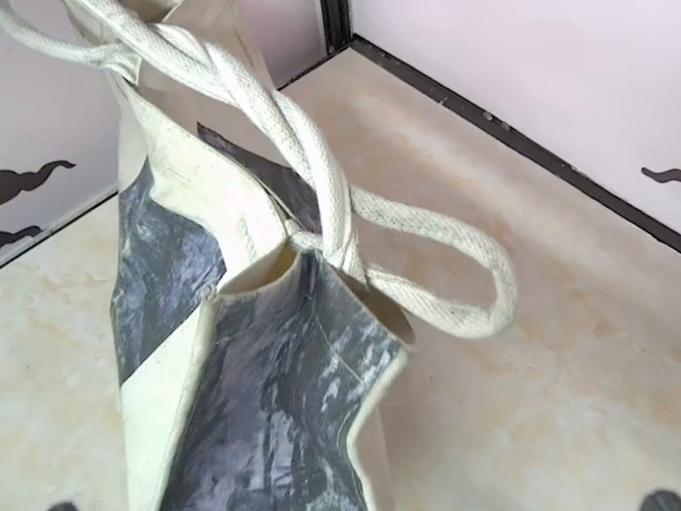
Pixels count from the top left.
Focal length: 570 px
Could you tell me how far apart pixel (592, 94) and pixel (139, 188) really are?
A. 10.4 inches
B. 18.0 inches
B.
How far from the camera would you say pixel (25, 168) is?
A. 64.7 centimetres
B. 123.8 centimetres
A.
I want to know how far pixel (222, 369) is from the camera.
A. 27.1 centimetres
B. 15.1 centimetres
A.
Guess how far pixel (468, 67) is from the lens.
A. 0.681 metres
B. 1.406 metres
A.
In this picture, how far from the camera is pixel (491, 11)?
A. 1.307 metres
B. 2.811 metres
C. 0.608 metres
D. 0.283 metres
C.
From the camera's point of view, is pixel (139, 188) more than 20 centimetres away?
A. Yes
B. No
A.
